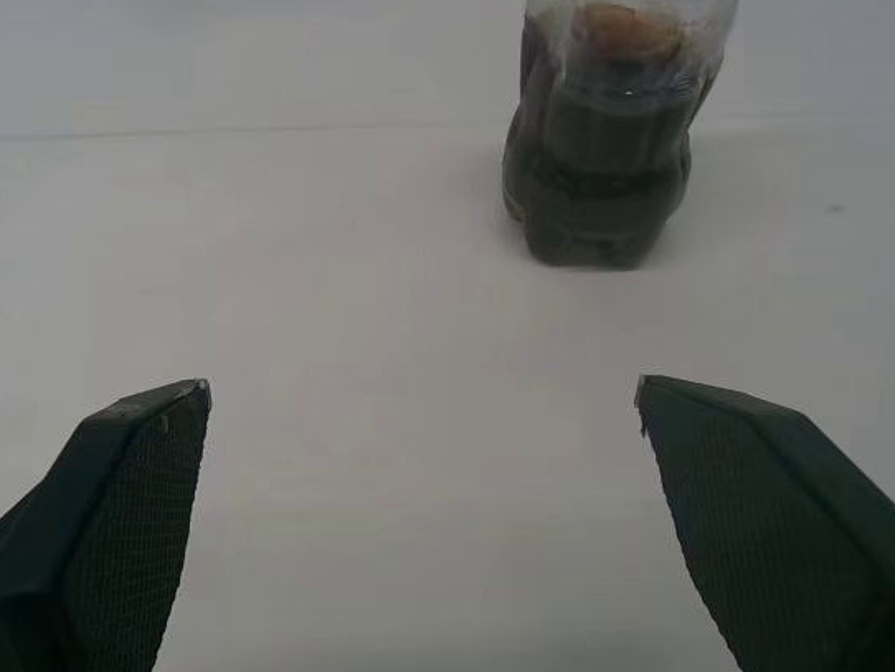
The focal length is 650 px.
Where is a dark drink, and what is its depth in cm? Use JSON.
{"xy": [596, 170], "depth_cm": 20.0}
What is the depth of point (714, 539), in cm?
8.1
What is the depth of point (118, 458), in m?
0.070
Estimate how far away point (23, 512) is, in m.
0.063
